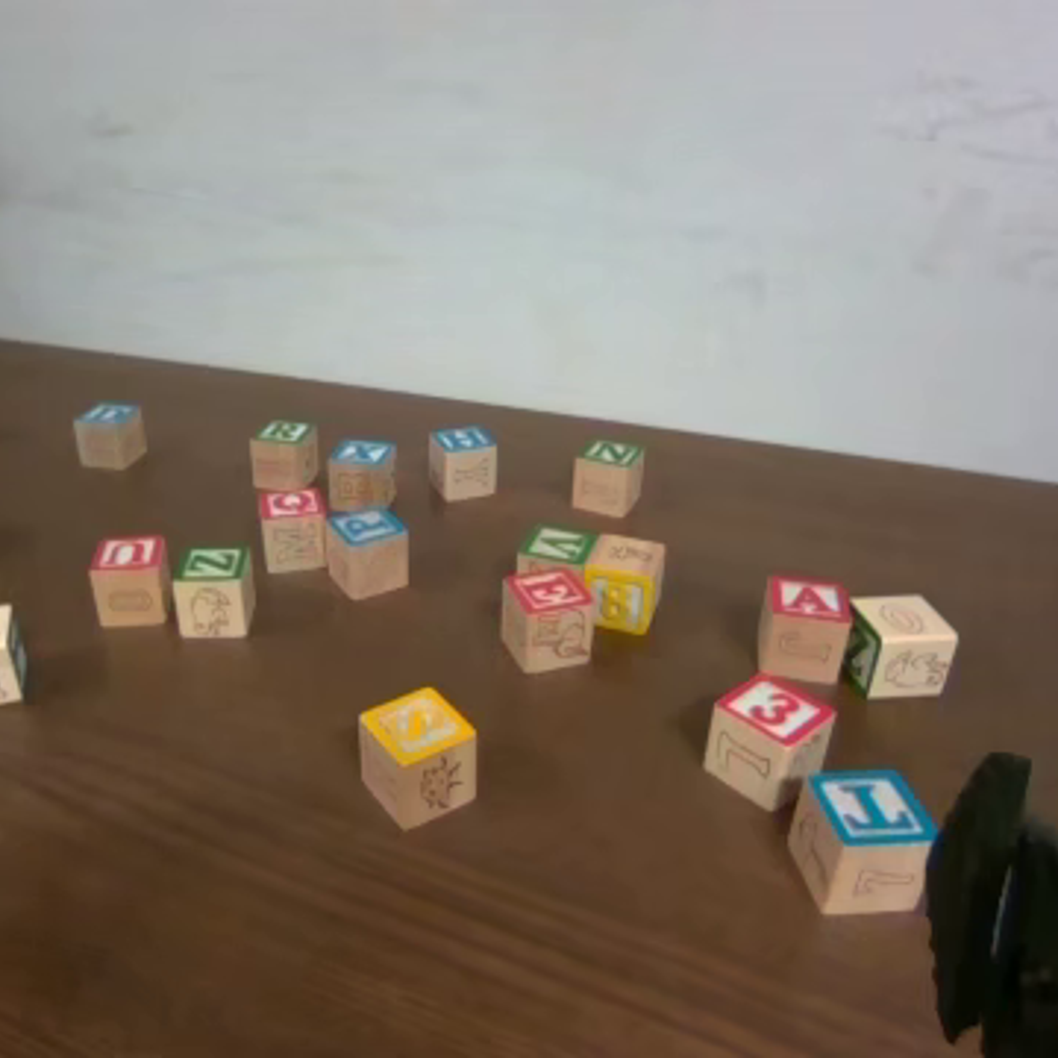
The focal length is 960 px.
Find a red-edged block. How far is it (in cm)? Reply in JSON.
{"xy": [771, 724], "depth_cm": 32.4}
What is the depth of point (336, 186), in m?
0.64
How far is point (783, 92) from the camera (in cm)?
50.8
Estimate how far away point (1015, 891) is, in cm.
8.1
